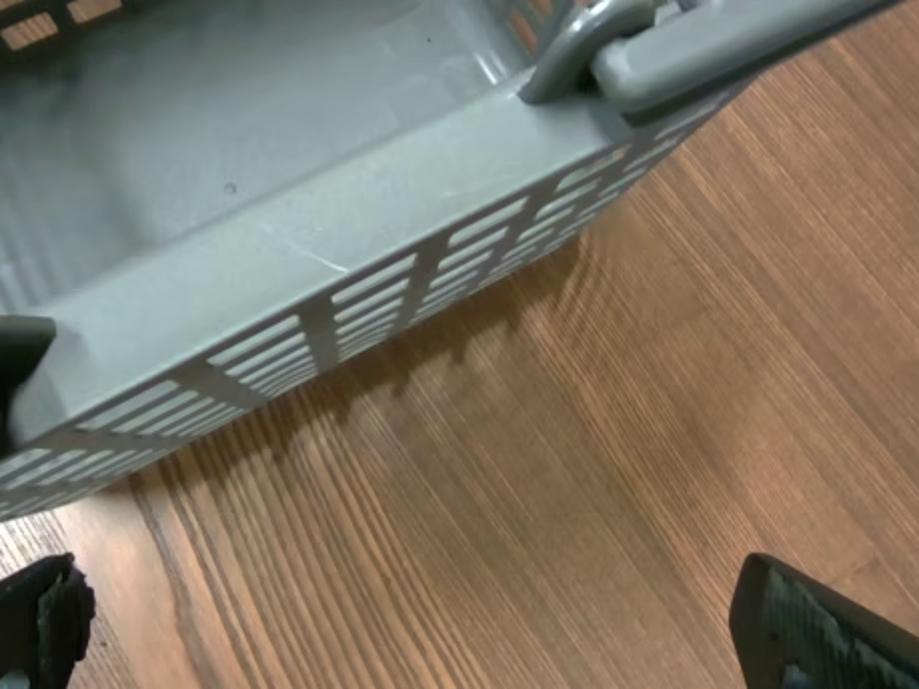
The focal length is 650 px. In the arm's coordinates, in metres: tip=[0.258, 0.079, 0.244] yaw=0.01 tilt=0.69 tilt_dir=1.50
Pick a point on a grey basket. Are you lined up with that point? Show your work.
Grey basket: at (139, 211)
Going straight down, the gripper lands at: (375, 534)
Offset right in the picture ≈ -0.132 m
Offset up in the picture ≈ 0.167 m
Picture right, in the arm's axes = (cos(yaw), sin(yaw)) = (cos(0.01), sin(0.01)) = (1.000, 0.010)
Picture up, in the arm's axes = (-sin(yaw), cos(yaw)) = (-0.010, 1.000)
Move = offset right * picture right + offset up * picture up = -0.132 * (1.000, 0.010) + 0.167 * (-0.010, 1.000) = (-0.134, 0.166) m
Goal = tip + move = (0.258, 0.079) + (-0.134, 0.166) = (0.124, 0.245) m
Length of the move = sqrt((-0.134)^2 + 0.166^2) = 0.213 m
Lined up (within 0.02 m)? 0.213 >= 0.02, so no
